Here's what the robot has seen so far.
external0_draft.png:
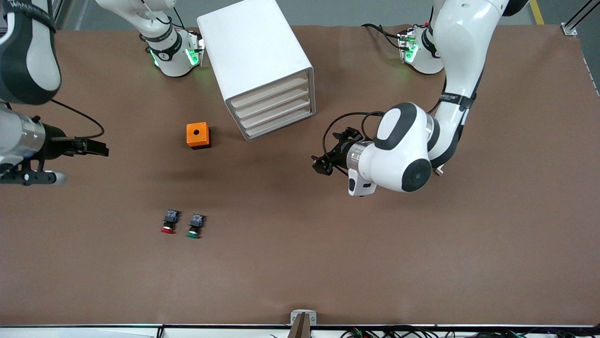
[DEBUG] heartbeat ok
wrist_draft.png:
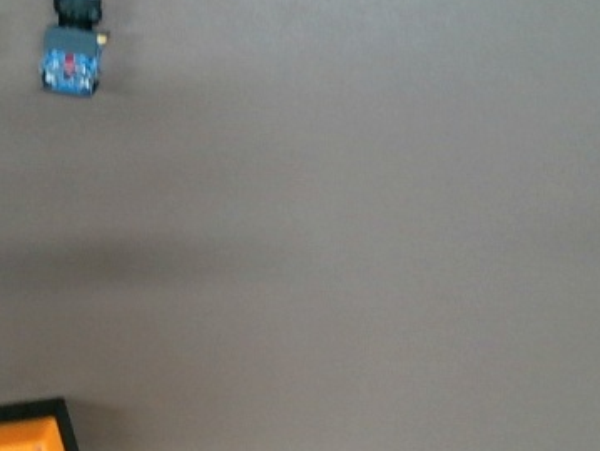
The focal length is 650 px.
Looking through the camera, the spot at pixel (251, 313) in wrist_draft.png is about 49.1 cm away.
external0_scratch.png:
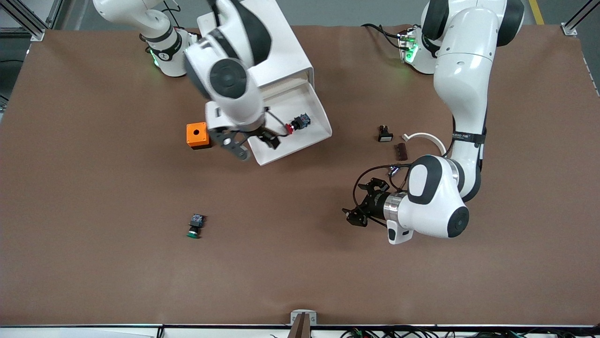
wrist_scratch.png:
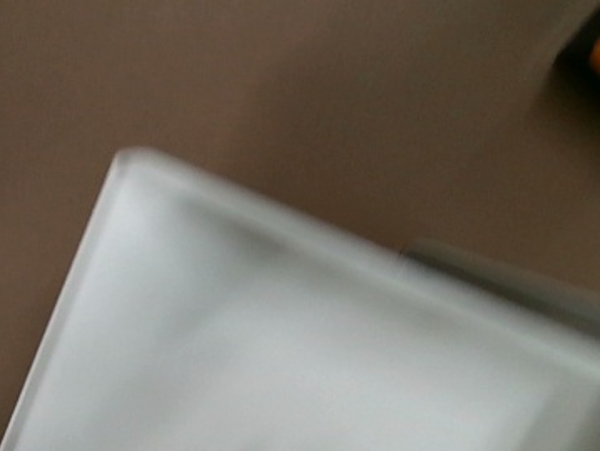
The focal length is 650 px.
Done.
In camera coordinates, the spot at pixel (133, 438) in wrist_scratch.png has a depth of 23.4 cm.
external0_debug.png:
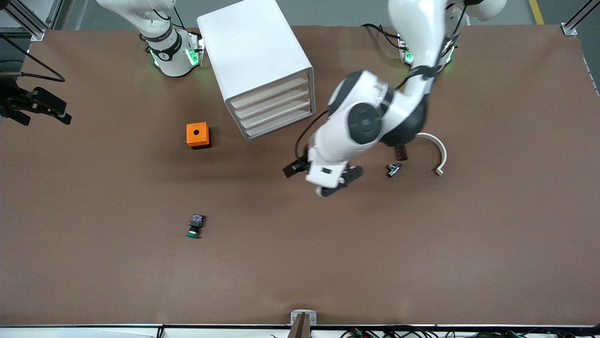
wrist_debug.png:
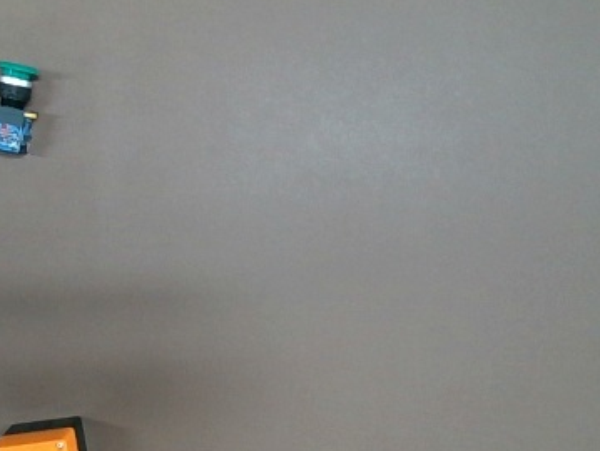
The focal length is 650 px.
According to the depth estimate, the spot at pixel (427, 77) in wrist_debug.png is 61.9 cm from the camera.
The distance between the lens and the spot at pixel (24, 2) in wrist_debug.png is 57.5 cm.
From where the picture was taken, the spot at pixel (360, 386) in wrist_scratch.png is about 25.0 cm away.
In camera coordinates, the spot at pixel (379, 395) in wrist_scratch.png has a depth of 25.2 cm.
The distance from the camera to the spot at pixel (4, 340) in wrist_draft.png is 47.5 cm.
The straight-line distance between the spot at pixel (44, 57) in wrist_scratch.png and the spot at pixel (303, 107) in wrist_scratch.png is 14.7 cm.
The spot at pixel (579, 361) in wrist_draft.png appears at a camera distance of 53.2 cm.
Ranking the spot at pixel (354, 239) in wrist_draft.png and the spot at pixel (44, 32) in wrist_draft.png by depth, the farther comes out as the spot at pixel (354, 239) in wrist_draft.png.
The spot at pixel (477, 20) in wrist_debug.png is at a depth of 62.1 cm.
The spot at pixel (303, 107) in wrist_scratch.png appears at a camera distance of 38.0 cm.
